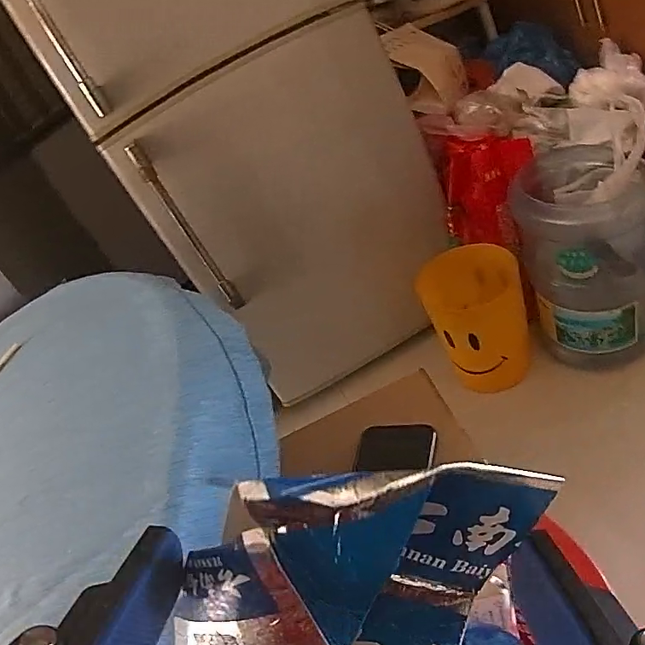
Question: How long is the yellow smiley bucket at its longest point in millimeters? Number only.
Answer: 286

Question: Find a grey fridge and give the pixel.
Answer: (204,88)

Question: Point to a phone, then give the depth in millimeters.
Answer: (395,447), 461 millimeters

